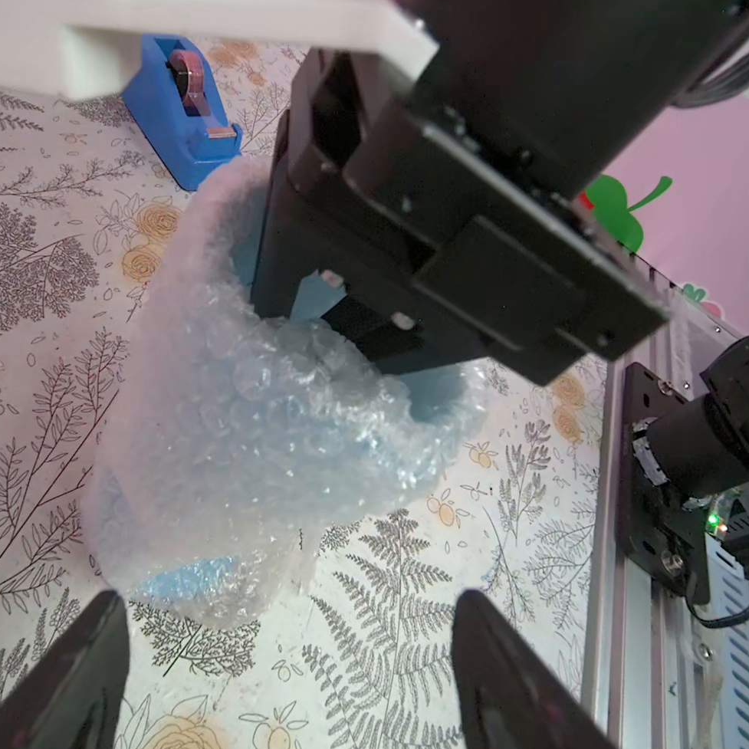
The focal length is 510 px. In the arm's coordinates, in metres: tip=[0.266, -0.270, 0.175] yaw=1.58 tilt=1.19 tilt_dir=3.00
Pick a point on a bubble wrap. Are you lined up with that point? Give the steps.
Bubble wrap: at (238, 444)
Spot straight below the gripper: (163, 694)
Offset right in the picture ≈ -0.010 m, after correcting for the viewing angle (in raw pixels, the point is right of the landing spot)
Offset up in the picture ≈ 0.035 m
Picture right, in the arm's axes = (cos(yaw), sin(yaw)) = (cos(1.58), sin(1.58)) = (-0.009, 1.000)
Picture up, in the arm's axes = (-sin(yaw), cos(yaw)) = (-1.000, -0.009)
Move = offset right · picture right + offset up · picture up = -0.010 · (-0.009, 1.000) + 0.035 · (-1.000, -0.009) = (-0.035, -0.010) m
New position = tip + move = (0.266, -0.270) + (-0.035, -0.010) = (0.231, -0.280) m
Length of the move = √((-0.035)² + (-0.010)²) = 0.036 m
Lined up (within 0.02 m)? 0.036 ≥ 0.02, so no
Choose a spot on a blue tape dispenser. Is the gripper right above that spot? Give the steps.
Blue tape dispenser: at (184, 112)
Spot straight below the gripper: (163, 694)
Offset right in the picture ≈ -0.046 m, after correcting for the viewing angle (in raw pixels, the point is right of the landing spot)
Offset up in the picture ≈ 0.320 m
Picture right, in the arm's axes = (cos(yaw), sin(yaw)) = (cos(1.58), sin(1.58)) = (-0.009, 1.000)
Picture up, in the arm's axes = (-sin(yaw), cos(yaw)) = (-1.000, -0.009)
Move = offset right · picture right + offset up · picture up = -0.046 · (-0.009, 1.000) + 0.320 · (-1.000, -0.009) = (-0.320, -0.049) m
New position = tip + move = (0.266, -0.270) + (-0.320, -0.049) = (-0.054, -0.319) m
Length of the move = √((-0.320)² + (-0.049)²) = 0.324 m
Lined up (within 0.02 m)? 0.324 ≥ 0.02, so no
